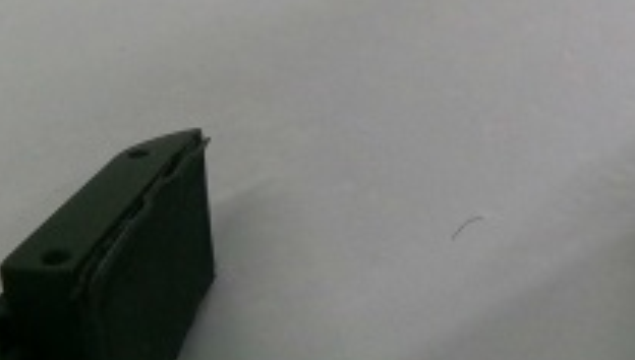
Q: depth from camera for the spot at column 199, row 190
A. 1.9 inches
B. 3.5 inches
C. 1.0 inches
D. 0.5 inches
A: B
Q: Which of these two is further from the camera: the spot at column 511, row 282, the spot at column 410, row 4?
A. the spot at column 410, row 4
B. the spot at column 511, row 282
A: A
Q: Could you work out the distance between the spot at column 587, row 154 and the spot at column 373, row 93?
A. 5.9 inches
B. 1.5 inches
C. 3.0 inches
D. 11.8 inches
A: B
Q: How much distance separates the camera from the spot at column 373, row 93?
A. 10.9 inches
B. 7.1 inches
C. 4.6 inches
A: C
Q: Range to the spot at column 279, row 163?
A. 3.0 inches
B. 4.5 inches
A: B
